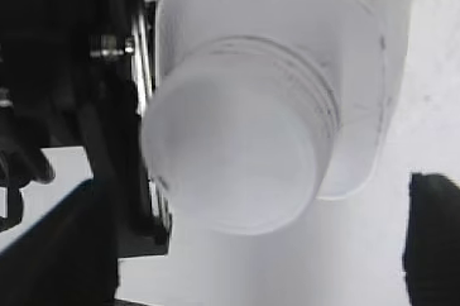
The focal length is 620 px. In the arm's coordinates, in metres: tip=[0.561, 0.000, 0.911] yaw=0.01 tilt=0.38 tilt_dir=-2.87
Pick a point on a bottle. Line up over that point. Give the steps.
Bottle: at (348, 28)
Going straight down, the gripper lands at: (267, 213)
Error right in the image ≈ 0.006 m
Error up in the image ≈ 0.028 m
Image right, in the arm's axes = (cos(yaw), sin(yaw)) = (cos(0.01), sin(0.01)) = (1.000, 0.010)
Image up, in the arm's axes = (-sin(yaw), cos(yaw)) = (-0.010, 1.000)
Move = error right · image right + error up · image up = 0.006 · (1.000, 0.010) + 0.028 · (-0.010, 1.000) = (0.006, 0.028) m
Goal = tip + move = (0.561, 0.000) + (0.006, 0.028) = (0.567, 0.028) m
Distance to move = √(0.006² + 0.028²) = 0.029 m
Already lined up (within 0.02 m)? 0.029 ≥ 0.02, so no
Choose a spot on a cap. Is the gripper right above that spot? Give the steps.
Cap: at (234, 147)
Going straight down, the gripper lands at: (267, 213)
Error right in the image ≈ -0.008 m
Error up in the image ≈ 0.013 m
Image right, in the arm's axes = (cos(yaw), sin(yaw)) = (cos(0.01), sin(0.01)) = (1.000, 0.010)
Image up, in the arm's axes = (-sin(yaw), cos(yaw)) = (-0.010, 1.000)
Move = error right · image right + error up · image up = -0.008 · (1.000, 0.010) + 0.013 · (-0.010, 1.000) = (-0.008, 0.013) m
Goal = tip + move = (0.561, 0.000) + (-0.008, 0.013) = (0.553, 0.013) m
Distance to move = √((-0.008)² + 0.013²) = 0.015 m
Lined up (within 0.02 m)? 0.015 < 0.02, so yes
